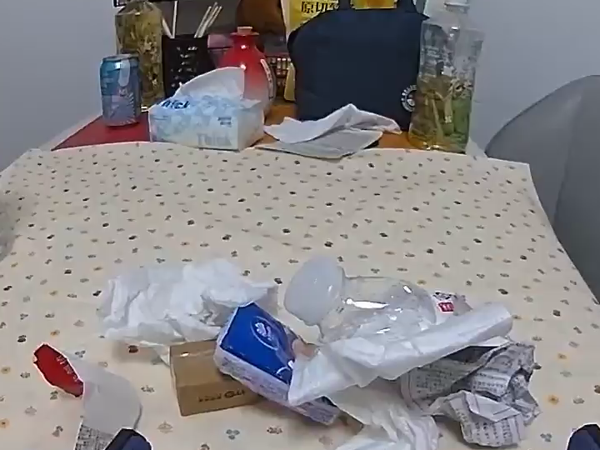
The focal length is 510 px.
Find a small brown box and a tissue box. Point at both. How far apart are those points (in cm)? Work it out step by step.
Small brown box: at (201, 388), depth ≈ 26.2 cm
Tissue box: at (252, 351), depth ≈ 25.6 cm
Gap in the image plane ≈ 3.7 cm
Depth gap = 26.2 − 25.6 = 0.6 cm
Total distance = √(gap in the image plane² + depth gap²) = √(3.7² + 0.6²) = 3.7 cm
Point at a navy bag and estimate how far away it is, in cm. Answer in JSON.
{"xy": [349, 57], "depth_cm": 71.1}
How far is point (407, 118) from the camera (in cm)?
76.0
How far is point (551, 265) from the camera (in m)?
0.456
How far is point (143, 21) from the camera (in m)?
0.738
